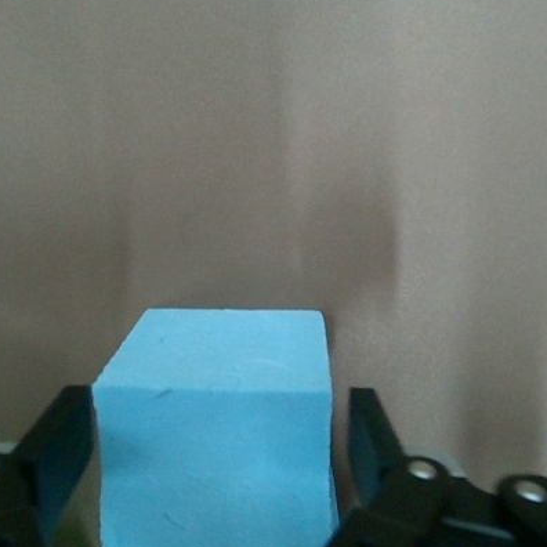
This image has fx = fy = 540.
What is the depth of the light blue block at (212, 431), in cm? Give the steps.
Physical size ≈ 5.6 cm
Edges: (100, 431), (329, 431)
Apparent size = 329 - 100 = 229 px
Distance = focal length · physical size / apparent size = 540 · 5.6 / 229 = 13.2 cm
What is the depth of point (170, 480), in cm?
13.1
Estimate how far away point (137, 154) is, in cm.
17.9
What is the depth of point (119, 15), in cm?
17.1
